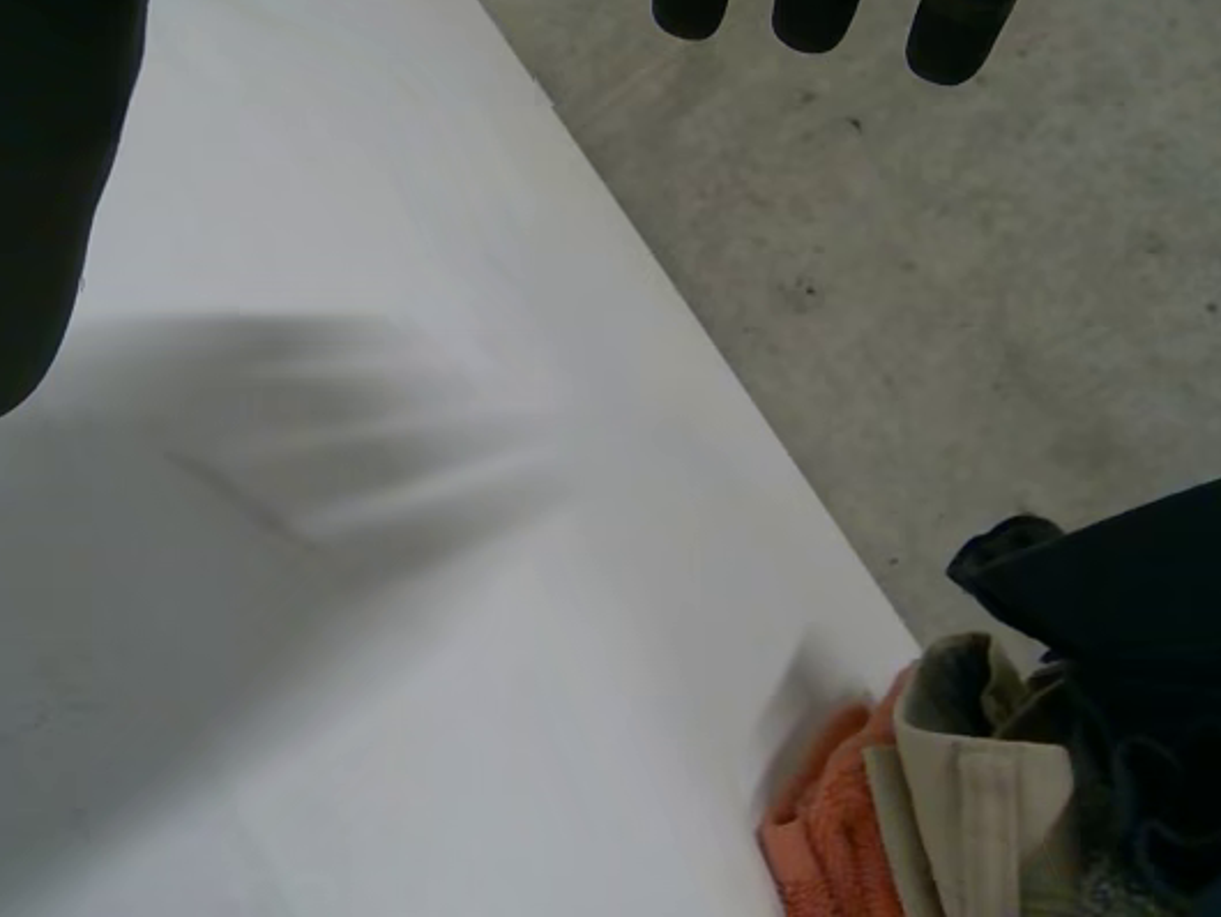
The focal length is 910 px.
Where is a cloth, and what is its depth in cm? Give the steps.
Position in the image: (991, 800)
Opposite edges: (912, 800), (1069, 762)
Size in the image = sqrt((1069 - 912)^2 + (800 - 762)^2) = 162 px
True size: about 4.1 cm
Distance from the camera = focal length * true size / size in the image = 910 * 4.1 / 162 = 23.0 cm
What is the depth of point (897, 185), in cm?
61.1
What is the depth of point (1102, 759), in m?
0.23
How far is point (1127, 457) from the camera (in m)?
0.56
